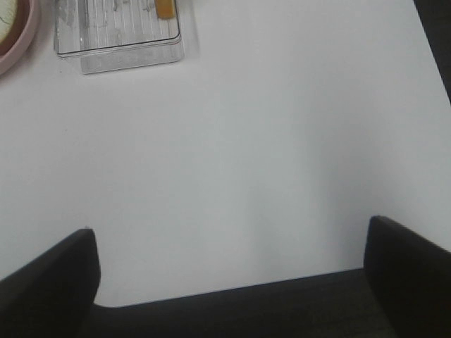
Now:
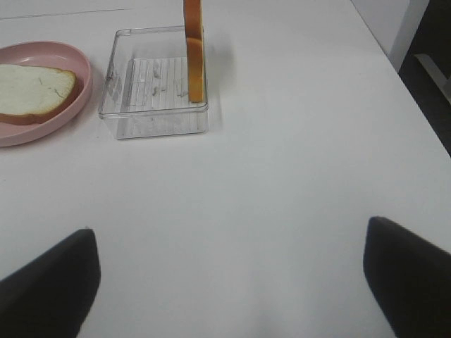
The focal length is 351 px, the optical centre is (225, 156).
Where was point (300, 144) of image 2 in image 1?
[286, 71]
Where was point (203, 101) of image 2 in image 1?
[174, 21]
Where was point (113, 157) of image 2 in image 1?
[83, 97]
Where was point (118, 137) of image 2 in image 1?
[83, 72]
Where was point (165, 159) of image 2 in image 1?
[140, 97]
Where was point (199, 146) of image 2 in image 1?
[175, 78]
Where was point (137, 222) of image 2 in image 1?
[121, 173]
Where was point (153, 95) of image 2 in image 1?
[114, 10]
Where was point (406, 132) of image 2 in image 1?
[400, 49]
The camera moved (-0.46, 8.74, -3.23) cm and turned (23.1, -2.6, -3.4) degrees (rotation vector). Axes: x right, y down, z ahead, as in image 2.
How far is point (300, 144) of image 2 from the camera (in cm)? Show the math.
Same point in image 1: (286, 71)
Lens distortion: small
With the camera's turn undone = (286, 71) rotated by (-23.1, 2.6, 3.4) degrees = (303, 219)
Shift in y = 219 - 144 = 75 px
Pixels from centre = 219 - 156 = 63 px
Depth = (focal length * move down - pixels from centre * move ahead) / shift = (351 * 8.74 - 63 * (-3.23)) / 75 = (3067.74 - (-203.49)) / 75 = 3271.23 / 75 = 43.6 cm
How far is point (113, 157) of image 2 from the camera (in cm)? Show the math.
Same point in image 1: (83, 97)
Lens distortion: small
With the camera's turn undone = (83, 97) rotated by (-23.1, 2.6, 3.4) degrees = (100, 232)
Shift in y = 232 - 157 = 75 px
Pixels from centre = 232 - 156 = 76 px
Depth = (focal length * move down - pixels from centre * move ahead) / shift = (351 * 8.74 - 76 * (-3.23)) / 75 = (3067.74 - (-245.48)) / 75 = 3313.22 / 75 = 44.2 cm
